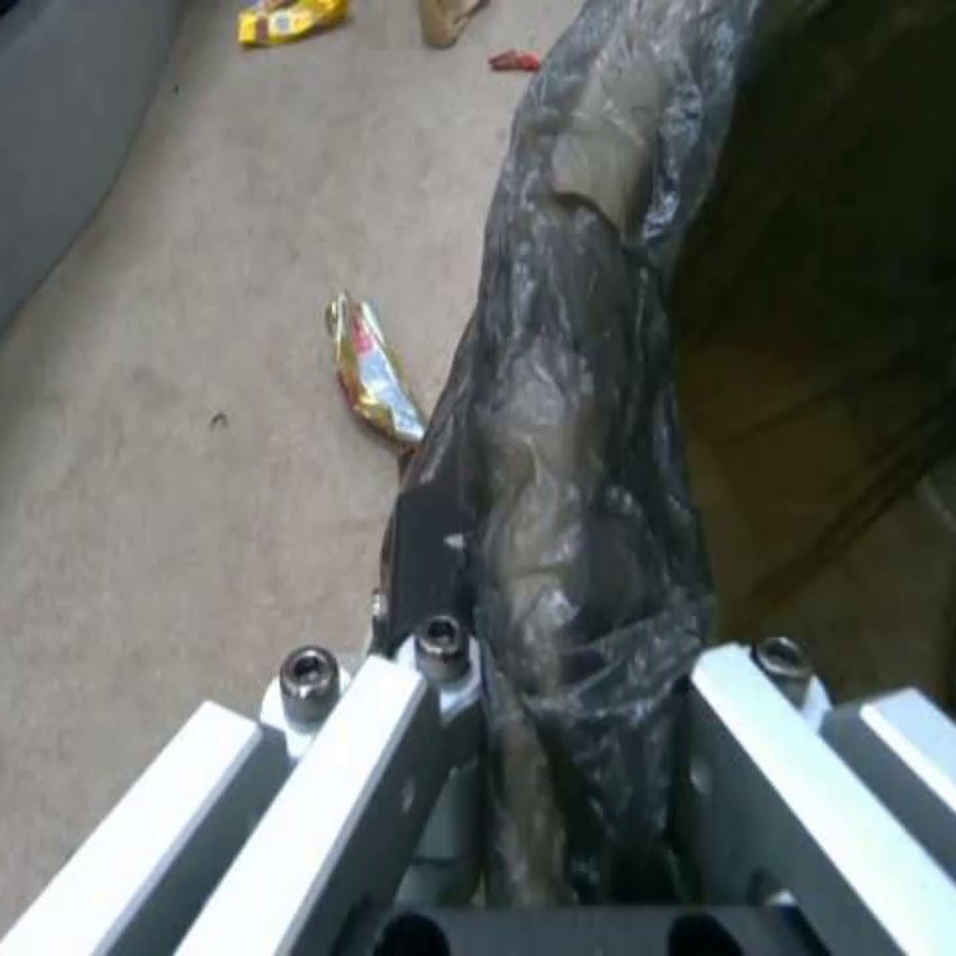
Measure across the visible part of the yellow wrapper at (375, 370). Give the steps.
Physical size ≈ 6.0 cm
Opposite edges: (340, 387), (397, 361)
Apparent size = sqrt((397 - 340)^2 + (387 - 361)^2) = 63 px
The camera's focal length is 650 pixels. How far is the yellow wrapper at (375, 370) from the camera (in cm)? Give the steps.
Depth = focal length * physical size / apparent size = 650 * 6.0 / 63 = 61.9 cm
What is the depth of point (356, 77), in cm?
96.9
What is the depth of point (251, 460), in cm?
58.1
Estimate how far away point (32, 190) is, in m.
0.72
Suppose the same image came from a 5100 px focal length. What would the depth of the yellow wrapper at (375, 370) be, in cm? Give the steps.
Depth = focal length * physical size / apparent size = 5100 * 6.0 / 63 = 485.7 cm
